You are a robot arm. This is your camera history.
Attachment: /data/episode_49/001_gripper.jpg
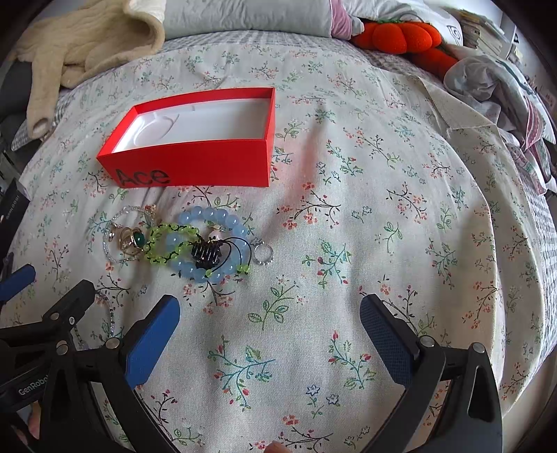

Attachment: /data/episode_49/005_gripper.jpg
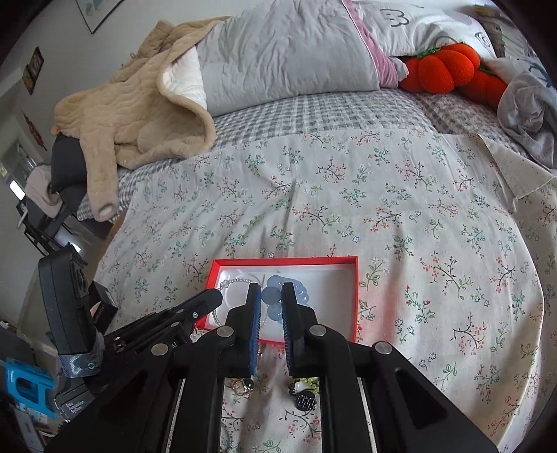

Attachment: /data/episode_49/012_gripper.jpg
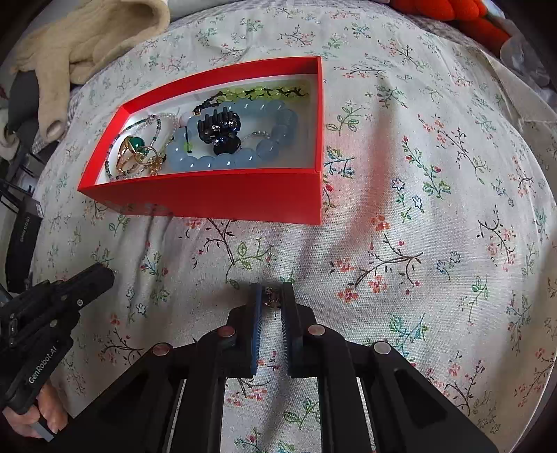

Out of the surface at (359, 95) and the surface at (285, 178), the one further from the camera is the surface at (359, 95).
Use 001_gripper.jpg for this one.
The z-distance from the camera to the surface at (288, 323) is 14.3 cm.
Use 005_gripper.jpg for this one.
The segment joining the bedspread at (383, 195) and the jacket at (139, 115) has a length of 102.5 cm.
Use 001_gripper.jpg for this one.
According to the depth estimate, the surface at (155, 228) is 16.6 cm from the camera.
